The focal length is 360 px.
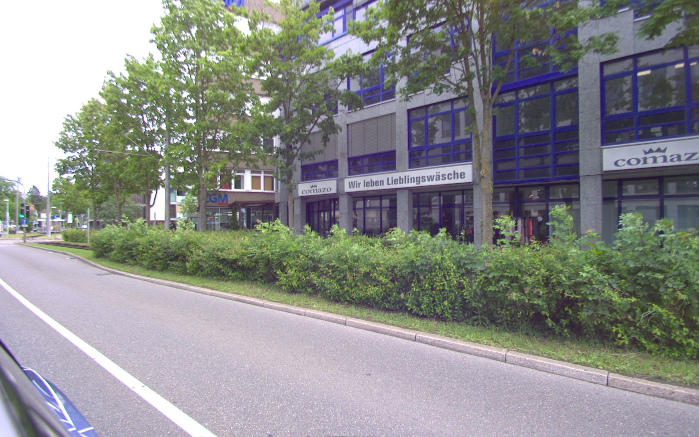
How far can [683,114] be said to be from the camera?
10959mm

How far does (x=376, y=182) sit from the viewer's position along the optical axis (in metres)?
18.0

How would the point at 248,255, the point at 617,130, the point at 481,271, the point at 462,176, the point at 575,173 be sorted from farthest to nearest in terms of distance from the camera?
the point at 462,176 > the point at 575,173 > the point at 617,130 > the point at 248,255 > the point at 481,271

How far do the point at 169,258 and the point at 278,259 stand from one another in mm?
5352

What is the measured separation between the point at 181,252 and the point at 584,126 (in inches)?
541

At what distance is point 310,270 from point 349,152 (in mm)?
12782

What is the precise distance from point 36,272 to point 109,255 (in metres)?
2.42

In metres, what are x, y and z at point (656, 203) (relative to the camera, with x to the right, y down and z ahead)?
(11.59, -0.51, 13.47)

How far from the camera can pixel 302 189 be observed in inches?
849

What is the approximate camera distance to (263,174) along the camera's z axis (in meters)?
32.9

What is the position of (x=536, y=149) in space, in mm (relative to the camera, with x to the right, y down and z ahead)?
(7432, -2554, 14034)

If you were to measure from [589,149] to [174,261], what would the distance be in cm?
1410

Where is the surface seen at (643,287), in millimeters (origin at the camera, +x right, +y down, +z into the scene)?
(3283, 744, 3976)

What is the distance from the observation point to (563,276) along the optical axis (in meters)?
4.27

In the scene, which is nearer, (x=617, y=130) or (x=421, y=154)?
(x=617, y=130)

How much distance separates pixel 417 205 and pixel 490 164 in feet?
30.0

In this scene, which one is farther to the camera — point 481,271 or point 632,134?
point 632,134

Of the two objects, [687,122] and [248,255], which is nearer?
[248,255]

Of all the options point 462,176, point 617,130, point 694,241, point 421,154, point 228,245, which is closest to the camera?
point 694,241

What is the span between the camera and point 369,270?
6101 mm

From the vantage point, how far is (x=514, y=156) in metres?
14.6

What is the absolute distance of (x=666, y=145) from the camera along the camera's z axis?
1095 centimetres

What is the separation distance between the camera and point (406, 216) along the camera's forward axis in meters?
17.1
